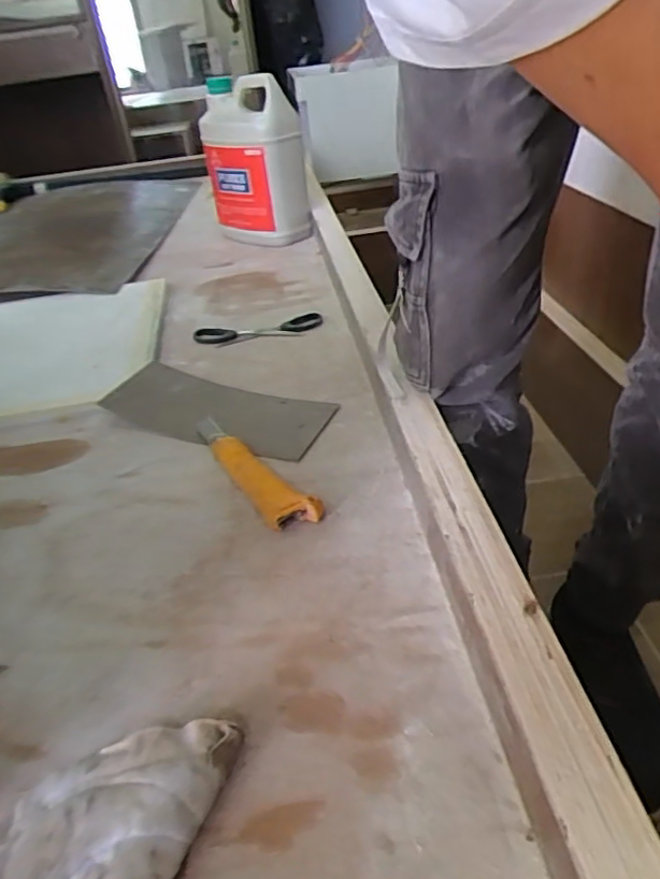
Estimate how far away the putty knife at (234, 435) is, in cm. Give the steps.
Edges: (99, 402), (306, 450)
True size across the view ≈ 20.4 cm
Size in the image = sqrt((306 - 99)^2 + (450 - 402)^2) = 212 px
Focal length ≈ 620 px
Distance from the camera = focal length * true size / size in the image = 620 * 20.4 / 212 = 59.7 cm
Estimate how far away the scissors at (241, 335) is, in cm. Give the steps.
Edges: (193, 339), (323, 321)
True size across the view ≈ 16.4 cm
Size in the image = sqrt((323 - 193)^2 + (339 - 321)^2) = 131 px
Distance from the camera = focal length * true size / size in the image = 620 * 16.4 / 131 = 77.6 cm
